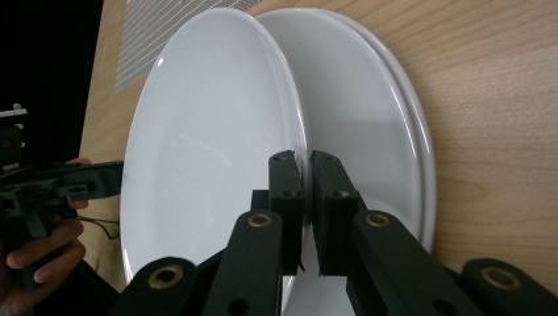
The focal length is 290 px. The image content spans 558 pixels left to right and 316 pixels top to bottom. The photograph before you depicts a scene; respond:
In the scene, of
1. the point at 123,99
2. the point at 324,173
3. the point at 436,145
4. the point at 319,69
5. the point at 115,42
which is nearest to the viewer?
the point at 324,173

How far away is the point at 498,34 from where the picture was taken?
10.3 centimetres

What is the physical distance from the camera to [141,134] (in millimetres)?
219

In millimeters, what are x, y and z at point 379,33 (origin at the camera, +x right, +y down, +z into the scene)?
(49, -60, 137)

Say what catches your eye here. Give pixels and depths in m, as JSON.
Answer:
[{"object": "top plate", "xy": [211, 144], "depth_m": 0.192}]

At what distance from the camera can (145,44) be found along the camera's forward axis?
0.372 m

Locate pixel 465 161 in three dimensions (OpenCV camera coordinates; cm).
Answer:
(7.0, 0.1, 10.5)

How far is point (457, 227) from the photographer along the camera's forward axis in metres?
0.104

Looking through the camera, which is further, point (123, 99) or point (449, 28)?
point (123, 99)

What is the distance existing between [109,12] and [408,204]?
2.142ft

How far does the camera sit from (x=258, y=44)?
0.444ft

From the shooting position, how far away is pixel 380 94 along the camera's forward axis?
11.6cm

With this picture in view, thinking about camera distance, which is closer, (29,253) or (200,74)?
(200,74)

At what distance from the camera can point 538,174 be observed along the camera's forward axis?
9.1cm

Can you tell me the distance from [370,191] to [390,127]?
0.094 ft

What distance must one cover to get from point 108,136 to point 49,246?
22.4cm

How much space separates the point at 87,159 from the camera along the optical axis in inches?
11.16

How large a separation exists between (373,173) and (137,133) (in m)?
0.187
